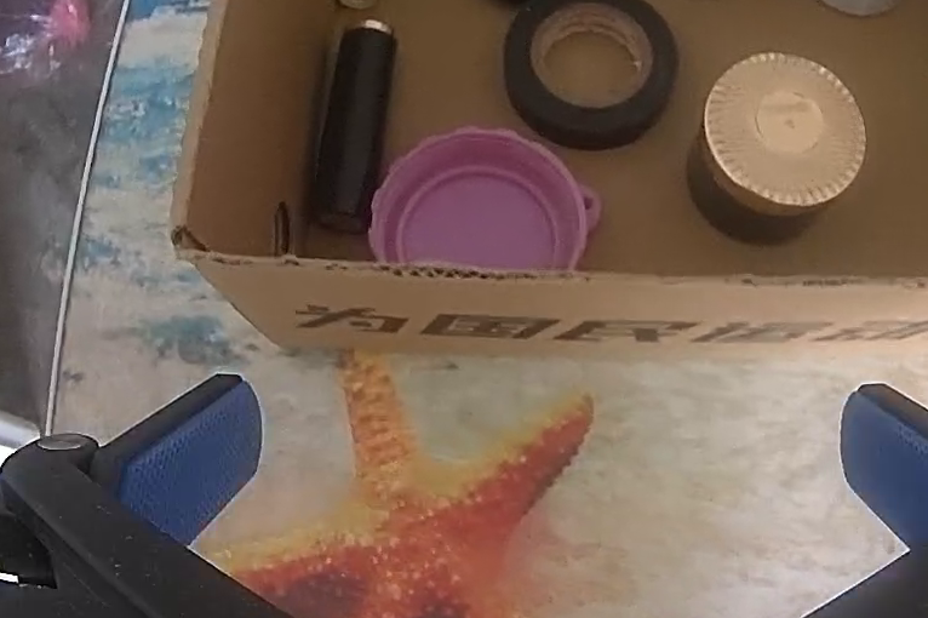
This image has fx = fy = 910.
Suppose a camera move to centre the gold-lidded jar seen at (777, 139) is too small. Which side of centre will the gold-lidded jar seen at (777, 139) still be on, left or right?
right

To line the black tape roll seen at (590, 68) up vertically with the gold-lidded jar seen at (777, 139) in the picture, must the black tape roll seen at (590, 68) slide to the left?
no

